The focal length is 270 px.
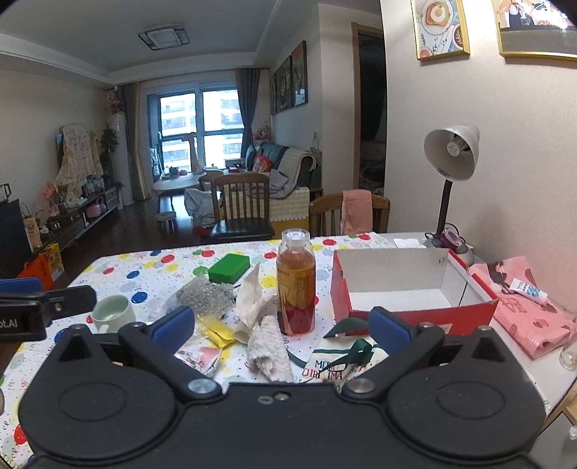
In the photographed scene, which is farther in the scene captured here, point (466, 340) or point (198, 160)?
point (198, 160)

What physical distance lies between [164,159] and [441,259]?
526.1 centimetres

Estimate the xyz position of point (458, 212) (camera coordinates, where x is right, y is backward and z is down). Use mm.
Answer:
(652, -847, -123)

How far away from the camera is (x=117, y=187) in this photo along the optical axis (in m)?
3.976

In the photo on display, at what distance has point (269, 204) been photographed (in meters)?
2.126

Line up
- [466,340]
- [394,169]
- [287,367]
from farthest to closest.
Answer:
[394,169]
[287,367]
[466,340]

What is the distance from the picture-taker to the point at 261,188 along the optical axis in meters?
2.055

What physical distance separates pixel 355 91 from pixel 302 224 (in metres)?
1.283

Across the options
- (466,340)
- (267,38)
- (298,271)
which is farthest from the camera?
(267,38)

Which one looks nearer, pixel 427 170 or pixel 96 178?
pixel 427 170

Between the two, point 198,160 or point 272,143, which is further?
point 198,160

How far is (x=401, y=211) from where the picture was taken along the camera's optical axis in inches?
48.13

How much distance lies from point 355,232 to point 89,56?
4211mm

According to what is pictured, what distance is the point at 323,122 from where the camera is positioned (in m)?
2.113

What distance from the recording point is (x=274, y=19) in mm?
2044

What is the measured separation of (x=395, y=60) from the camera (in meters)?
1.000

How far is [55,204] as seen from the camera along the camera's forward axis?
7.838 feet

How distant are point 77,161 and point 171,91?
2.299 meters

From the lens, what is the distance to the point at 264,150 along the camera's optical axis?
4.118 meters

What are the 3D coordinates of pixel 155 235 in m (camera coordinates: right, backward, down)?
(-1.534, -3.003, -0.119)

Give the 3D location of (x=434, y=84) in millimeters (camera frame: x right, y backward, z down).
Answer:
(604, -809, -646)

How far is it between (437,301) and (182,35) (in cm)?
381.3

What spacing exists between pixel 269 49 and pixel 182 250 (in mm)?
3550
